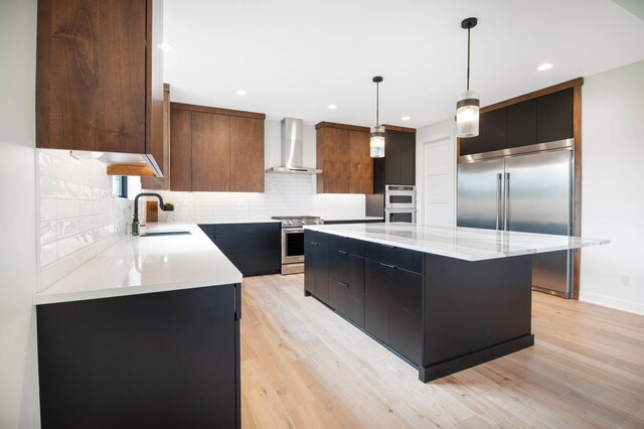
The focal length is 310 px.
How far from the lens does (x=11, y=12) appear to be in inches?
31.6

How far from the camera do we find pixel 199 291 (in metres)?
1.10

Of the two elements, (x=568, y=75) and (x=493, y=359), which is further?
(x=568, y=75)

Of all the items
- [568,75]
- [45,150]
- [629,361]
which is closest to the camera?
[45,150]

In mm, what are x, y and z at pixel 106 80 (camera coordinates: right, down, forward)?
(-697, -434, 993)

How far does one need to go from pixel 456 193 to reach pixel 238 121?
367cm

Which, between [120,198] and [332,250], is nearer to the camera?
[120,198]

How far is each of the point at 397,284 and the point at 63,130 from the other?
193 cm

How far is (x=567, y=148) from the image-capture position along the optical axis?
364cm

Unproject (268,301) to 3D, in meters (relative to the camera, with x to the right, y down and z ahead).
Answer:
(-0.61, 0.99, 3.50)

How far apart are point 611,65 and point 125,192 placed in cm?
515

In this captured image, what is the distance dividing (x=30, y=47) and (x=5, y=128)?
0.99 ft

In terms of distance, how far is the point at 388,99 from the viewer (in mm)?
4266

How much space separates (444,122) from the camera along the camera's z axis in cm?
530

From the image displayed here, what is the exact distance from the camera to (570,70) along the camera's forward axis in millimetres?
3350

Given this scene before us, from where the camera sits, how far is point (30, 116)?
90 centimetres

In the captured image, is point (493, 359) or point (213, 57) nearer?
point (493, 359)

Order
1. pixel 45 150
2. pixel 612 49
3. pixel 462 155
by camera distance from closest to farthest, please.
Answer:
pixel 45 150 < pixel 612 49 < pixel 462 155

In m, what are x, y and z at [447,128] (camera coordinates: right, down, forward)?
(2.13, -1.46, 5.23)

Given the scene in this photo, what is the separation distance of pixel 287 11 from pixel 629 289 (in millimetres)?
4277

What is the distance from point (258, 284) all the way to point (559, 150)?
13.6ft

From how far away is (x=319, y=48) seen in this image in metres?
2.89

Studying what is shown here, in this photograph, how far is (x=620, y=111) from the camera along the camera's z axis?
3281 millimetres
